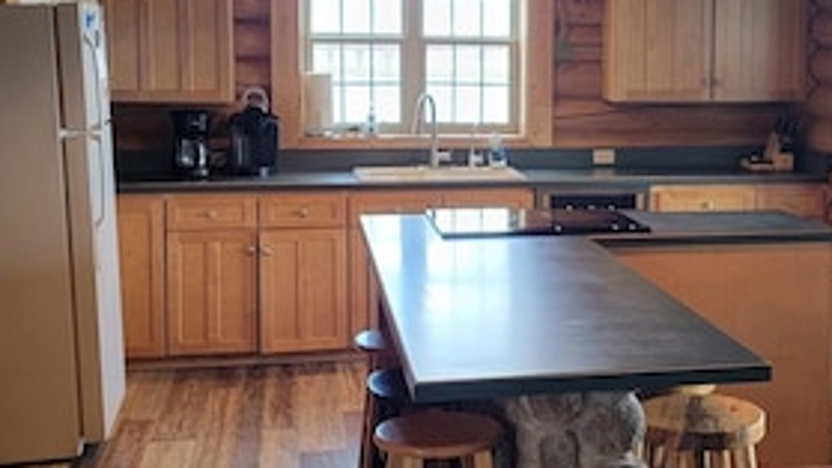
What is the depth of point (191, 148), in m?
6.195
